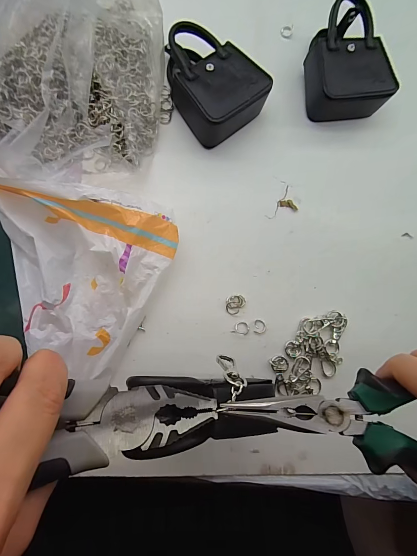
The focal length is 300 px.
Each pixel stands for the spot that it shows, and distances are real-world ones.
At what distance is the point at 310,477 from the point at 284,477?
2.2 cm

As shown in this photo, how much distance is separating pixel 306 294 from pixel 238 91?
7.52 inches

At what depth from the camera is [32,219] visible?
244 millimetres

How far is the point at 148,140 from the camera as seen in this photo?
0.286 meters

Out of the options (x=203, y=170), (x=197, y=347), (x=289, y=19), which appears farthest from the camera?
(x=289, y=19)

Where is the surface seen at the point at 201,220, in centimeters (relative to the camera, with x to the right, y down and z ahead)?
(-0.7, -5.4, 28.5)

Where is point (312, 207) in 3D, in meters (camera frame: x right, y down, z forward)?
(0.101, -0.069, 0.304)

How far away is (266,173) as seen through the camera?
30.5 centimetres

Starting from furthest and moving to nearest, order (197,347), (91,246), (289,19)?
(289,19)
(197,347)
(91,246)

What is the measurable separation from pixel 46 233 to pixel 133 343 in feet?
0.386

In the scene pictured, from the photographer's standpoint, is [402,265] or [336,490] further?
[402,265]

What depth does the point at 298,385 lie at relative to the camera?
0.266 metres

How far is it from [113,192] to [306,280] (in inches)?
7.43

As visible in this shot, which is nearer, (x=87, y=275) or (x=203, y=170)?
(x=87, y=275)

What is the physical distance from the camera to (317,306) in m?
0.286

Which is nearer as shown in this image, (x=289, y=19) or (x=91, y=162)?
(x=91, y=162)

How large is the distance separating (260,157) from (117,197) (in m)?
0.152

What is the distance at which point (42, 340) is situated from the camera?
23.1 cm

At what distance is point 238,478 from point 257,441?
1.42 inches

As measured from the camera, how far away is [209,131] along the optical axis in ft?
0.948

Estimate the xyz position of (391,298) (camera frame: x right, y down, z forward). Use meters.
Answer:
(0.178, 0.021, 0.302)

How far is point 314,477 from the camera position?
0.836ft

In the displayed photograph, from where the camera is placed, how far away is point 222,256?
281 mm
